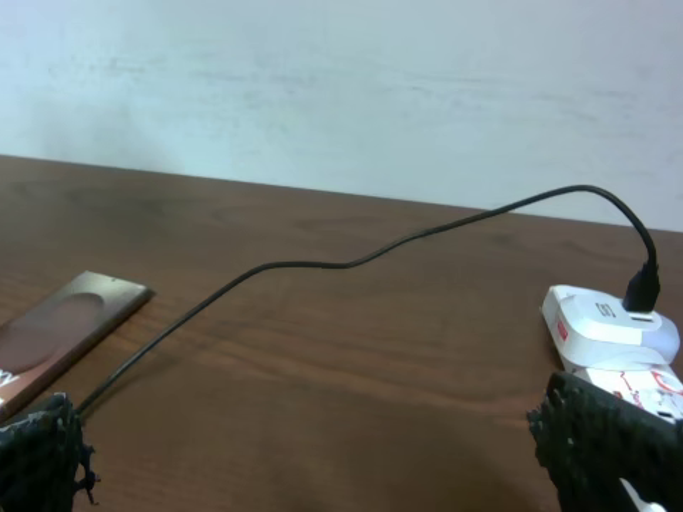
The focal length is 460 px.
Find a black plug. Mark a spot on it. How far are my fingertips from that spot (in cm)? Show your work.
Where the fingertips would meet: at (293, 423), depth ≈ 9.5 cm
Black plug: at (642, 293), depth ≈ 30.6 cm
Ahead = object depth − fingertip depth = 30.6 − 9.5 = 21.1 cm
Right of the fingertips ≈ 23.3 cm
Down from the fingertips ≈ -0.8 cm
Straight-line distance = √(ahead² + right² + down²) = √(21.1² + 23.3² + (-0.8)²) = 31.4 cm
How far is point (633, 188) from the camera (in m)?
0.536
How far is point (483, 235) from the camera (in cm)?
52.4
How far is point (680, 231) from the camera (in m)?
0.547
